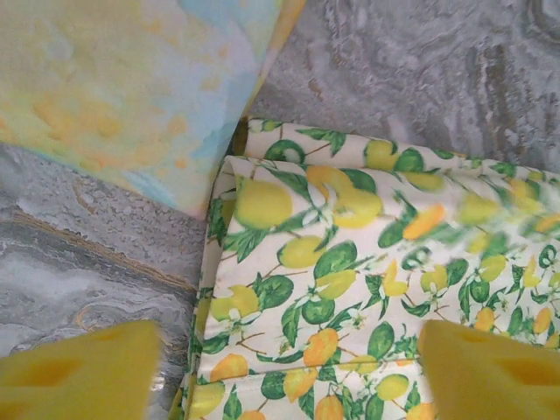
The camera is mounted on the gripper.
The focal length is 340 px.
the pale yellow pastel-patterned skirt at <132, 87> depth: 5 in.
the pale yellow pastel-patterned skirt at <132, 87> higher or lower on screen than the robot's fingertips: Higher.
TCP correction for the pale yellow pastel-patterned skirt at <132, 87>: 2 in to the left; 2 in up.
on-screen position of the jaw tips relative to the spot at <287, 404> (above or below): Above.
